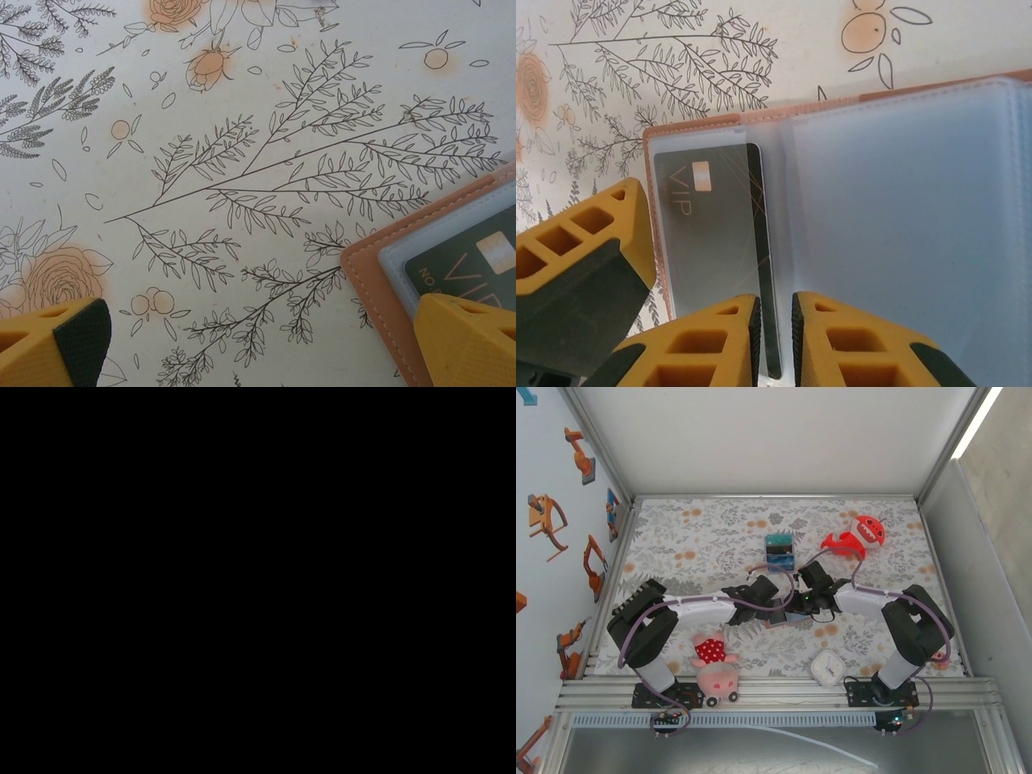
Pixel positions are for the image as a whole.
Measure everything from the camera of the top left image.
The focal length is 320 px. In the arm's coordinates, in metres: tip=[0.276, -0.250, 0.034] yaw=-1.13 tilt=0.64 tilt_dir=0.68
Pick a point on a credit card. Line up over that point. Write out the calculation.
Credit card: pixel (459, 258)
Where the gripper would land: (273, 298)
Error right in the image ≈ 0.061 m
Error up in the image ≈ 0.014 m
Image right, in the arm's axes = (cos(yaw), sin(yaw)) = (cos(-1.13), sin(-1.13)) = (0.427, -0.904)
Image up, in the arm's axes = (-sin(yaw), cos(yaw)) = (0.904, 0.427)
Move = error right × image right + error up × image up = 0.061 × (0.427, -0.904) + 0.014 × (0.904, 0.427) = (0.039, -0.049) m
Goal = tip + move = (0.276, -0.250) + (0.039, -0.049) = (0.315, -0.299) m
Length of the move = √(0.039² + (-0.049)²) = 0.063 m
Lined up before moving (within 0.02 m)? 0.063 ≥ 0.02, so no
